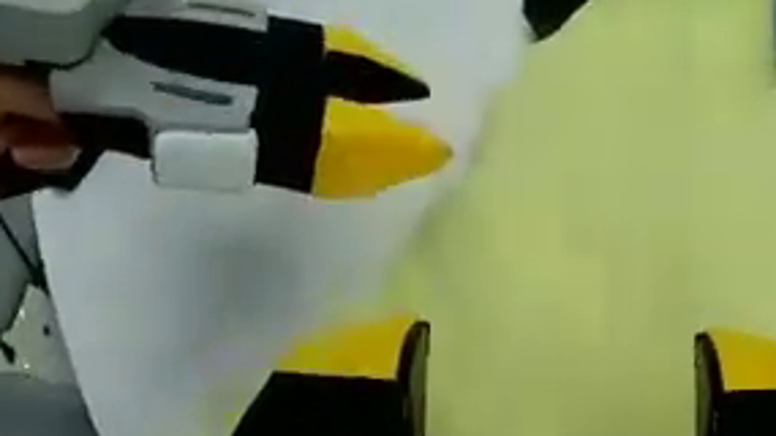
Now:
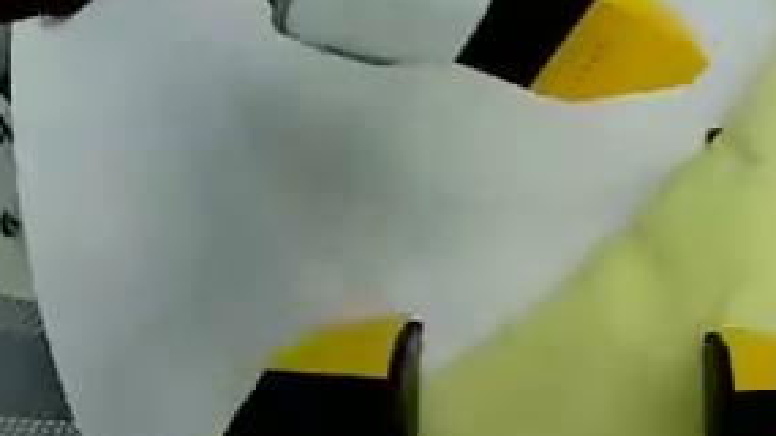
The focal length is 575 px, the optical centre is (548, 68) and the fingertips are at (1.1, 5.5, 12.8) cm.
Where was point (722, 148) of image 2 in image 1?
[461, 181]
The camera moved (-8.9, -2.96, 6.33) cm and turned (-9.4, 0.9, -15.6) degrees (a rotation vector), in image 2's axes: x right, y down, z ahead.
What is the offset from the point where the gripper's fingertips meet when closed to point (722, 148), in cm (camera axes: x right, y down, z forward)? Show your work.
Same point in image 1: (461, 181)
Lens distortion: small
Without the rotation = (461, 181) rotated by (9.4, -0.9, 15.6) degrees = (439, 58)
Shift in x = 439 - 722 = -283 px
Pixels from centre = 439 - 548 = -109 px
Depth = (focal length × move right - pixels from centre × move ahead) / shift = (575 × (-8.9) - (-109) × 6.33) / (-283) = (-5117.5 - (-689.97)) / (-283) = -4427.53 / (-283) = 15.6 cm
Right of the camera ≈ 4.9 cm
Down from the camera ≈ 2.3 cm
Offset = (right, down, depth) - fingertips = (4.9, 2.3, 15.6) - (1.1, 5.5, 12.8) = (3.8, -3.2, 2.8) cm
Between the fingers? no
